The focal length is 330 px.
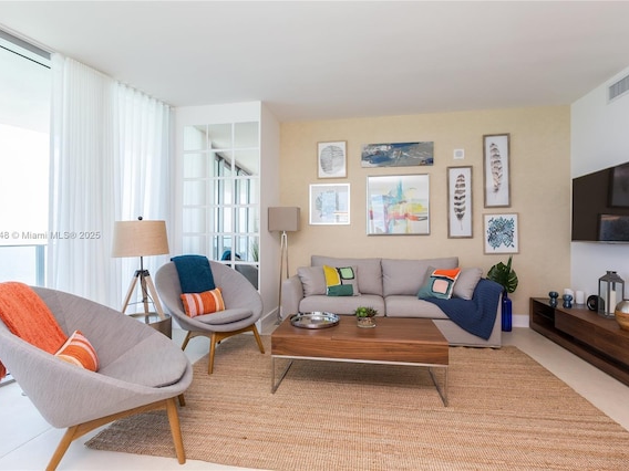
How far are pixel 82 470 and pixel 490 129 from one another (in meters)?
5.01

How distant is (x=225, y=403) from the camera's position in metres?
2.23

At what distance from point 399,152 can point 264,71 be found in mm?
2106

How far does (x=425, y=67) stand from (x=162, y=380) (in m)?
3.32

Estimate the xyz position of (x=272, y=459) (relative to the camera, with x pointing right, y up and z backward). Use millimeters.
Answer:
(-214, -1153, -1681)

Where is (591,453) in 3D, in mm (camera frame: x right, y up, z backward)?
(1461, -1152, -1734)

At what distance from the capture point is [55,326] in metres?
1.87

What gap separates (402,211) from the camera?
4.41 m

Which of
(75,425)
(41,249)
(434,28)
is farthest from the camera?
(41,249)

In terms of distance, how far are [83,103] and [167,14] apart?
136 cm

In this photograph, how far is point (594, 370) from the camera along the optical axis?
2785mm

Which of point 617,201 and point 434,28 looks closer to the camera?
point 434,28

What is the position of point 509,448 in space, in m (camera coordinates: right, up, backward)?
(1.05, -1.15, -1.77)

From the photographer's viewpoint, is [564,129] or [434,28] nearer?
[434,28]

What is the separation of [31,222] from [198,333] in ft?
5.72

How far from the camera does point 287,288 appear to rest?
3.62 meters

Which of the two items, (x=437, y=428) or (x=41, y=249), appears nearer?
(x=437, y=428)

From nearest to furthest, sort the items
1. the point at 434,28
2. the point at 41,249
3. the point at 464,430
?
the point at 464,430
the point at 434,28
the point at 41,249

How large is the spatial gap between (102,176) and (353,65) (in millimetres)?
2680

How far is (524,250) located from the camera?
13.8 ft

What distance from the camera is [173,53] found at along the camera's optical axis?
9.46 feet

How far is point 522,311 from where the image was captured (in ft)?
13.7

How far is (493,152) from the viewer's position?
4.24 m
